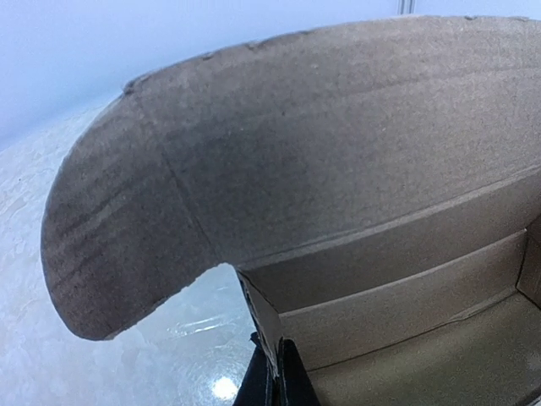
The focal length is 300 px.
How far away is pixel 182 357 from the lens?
17.2 cm

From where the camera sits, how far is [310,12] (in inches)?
20.45

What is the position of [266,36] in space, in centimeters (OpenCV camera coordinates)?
(-0.9, -32.4, 51.9)

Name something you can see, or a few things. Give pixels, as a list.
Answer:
- lid (338,169)

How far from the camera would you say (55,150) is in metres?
0.345

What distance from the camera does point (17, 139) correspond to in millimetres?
402

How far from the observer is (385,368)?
157mm

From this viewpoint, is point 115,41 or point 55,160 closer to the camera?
point 55,160

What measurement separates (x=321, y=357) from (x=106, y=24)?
530mm

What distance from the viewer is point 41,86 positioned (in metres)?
0.379

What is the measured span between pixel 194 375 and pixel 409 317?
0.457ft

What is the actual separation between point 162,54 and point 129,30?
7.6cm

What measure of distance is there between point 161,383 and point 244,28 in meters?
0.553

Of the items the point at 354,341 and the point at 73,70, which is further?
the point at 73,70

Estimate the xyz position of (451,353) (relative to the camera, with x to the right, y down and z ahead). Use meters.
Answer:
(0.117, 0.097, 0.152)

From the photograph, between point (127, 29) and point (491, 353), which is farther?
point (127, 29)

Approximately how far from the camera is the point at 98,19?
362 millimetres

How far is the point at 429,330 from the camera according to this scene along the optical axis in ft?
0.550
